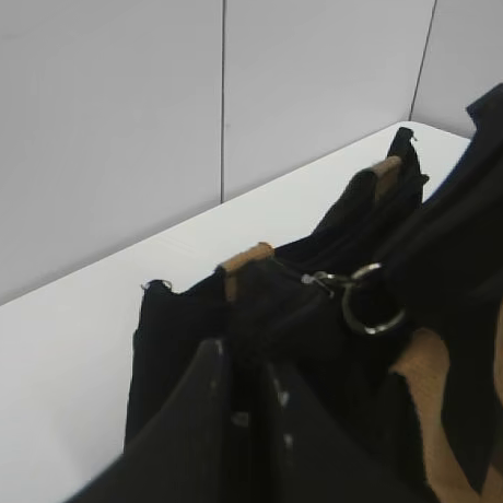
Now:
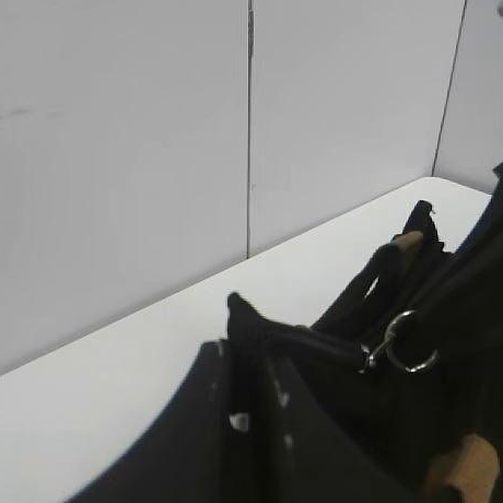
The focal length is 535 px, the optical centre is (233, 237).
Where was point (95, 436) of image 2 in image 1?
[61, 385]
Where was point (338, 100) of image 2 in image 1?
[316, 34]
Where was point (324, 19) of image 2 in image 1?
out of view
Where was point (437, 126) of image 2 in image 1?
[416, 68]
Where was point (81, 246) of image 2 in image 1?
[40, 186]
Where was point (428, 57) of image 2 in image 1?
out of view
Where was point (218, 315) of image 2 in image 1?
[190, 261]
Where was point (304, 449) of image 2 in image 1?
on the gripper
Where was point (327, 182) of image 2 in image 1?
[303, 124]
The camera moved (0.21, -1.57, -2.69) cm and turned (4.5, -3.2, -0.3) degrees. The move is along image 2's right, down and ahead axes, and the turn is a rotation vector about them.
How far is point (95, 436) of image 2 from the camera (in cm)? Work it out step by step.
Same point in image 1: (61, 385)
Lens distortion: small
With the camera's turn undone = (61, 385) rotated by (-4.5, 3.2, 0.3) degrees = (89, 428)
Shift in y = 428 - 436 = -8 px, too small to triangulate
Estimated depth ≈ 43.1 cm
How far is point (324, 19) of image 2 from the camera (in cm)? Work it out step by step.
Same point in image 1: out of view, so can't triangulate
Estimated depth ≈ 57.7 cm
